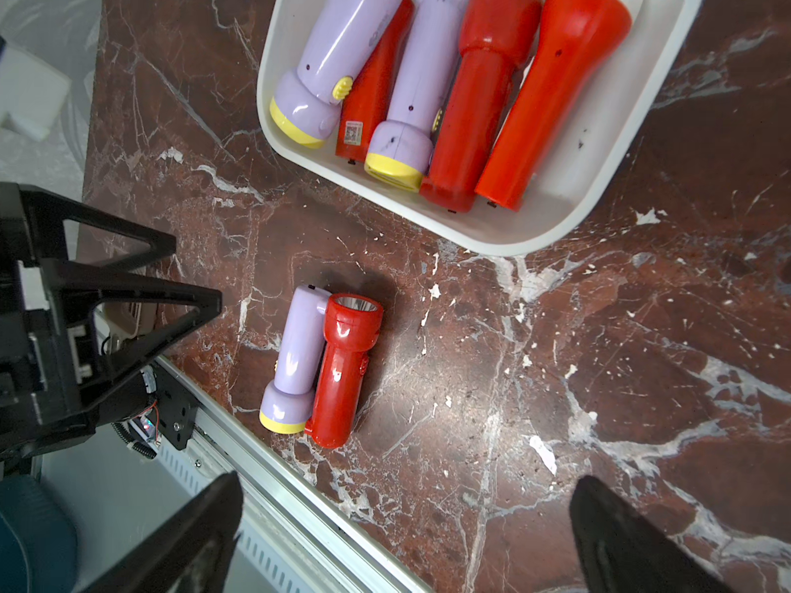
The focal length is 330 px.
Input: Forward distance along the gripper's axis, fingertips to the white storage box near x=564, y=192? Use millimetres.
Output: 163 mm
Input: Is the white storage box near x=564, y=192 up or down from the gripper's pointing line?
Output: up
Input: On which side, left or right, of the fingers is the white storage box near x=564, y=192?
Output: right
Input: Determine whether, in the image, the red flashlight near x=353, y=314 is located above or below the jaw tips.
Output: above
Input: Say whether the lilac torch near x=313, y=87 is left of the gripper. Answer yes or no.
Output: yes
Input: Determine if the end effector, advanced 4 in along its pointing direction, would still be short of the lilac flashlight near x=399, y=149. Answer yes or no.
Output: yes
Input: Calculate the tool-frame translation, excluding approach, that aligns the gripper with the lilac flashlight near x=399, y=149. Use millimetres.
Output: left by 4 mm; up by 71 mm
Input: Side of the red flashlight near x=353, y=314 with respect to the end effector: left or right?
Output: left
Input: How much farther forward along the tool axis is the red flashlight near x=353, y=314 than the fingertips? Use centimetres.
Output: 15.6 cm
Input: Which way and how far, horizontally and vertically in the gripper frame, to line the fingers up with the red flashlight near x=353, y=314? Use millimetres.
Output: left by 39 mm; down by 34 mm
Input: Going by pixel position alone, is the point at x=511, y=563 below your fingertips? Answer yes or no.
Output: yes
